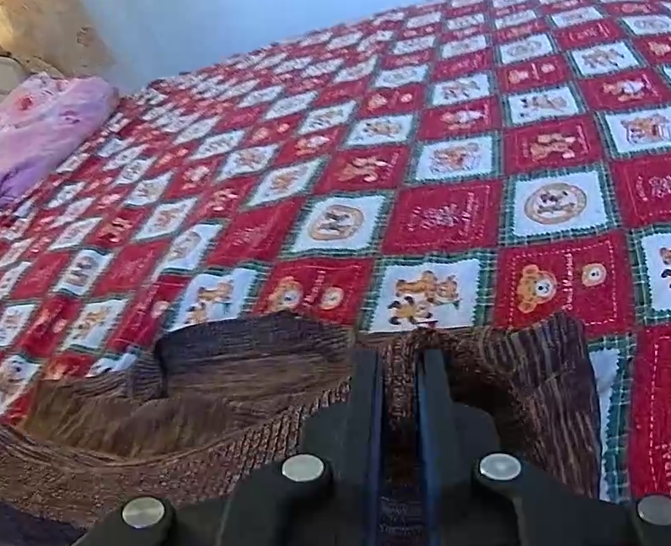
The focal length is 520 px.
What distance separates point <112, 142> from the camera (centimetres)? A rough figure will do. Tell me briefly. Seen from the camera, point <112, 142> lies at a depth of 111 centimetres.
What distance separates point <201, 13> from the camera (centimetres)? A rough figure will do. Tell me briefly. Seen from the camera, point <201, 13> lies at a depth of 213 centimetres.
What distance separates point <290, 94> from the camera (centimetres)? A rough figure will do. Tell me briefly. Seen from the camera, point <290, 94> lies at a depth of 87 centimetres.
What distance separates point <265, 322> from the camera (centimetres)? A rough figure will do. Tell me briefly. Seen from the camera, point <265, 322> lies at a depth of 38 centimetres.
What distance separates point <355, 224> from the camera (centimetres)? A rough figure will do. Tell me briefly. Seen from the camera, point <355, 224> lies at a depth of 46 centimetres.
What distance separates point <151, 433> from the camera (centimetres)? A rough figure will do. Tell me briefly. Seen from the camera, point <151, 433> lies at a depth of 33 centimetres.
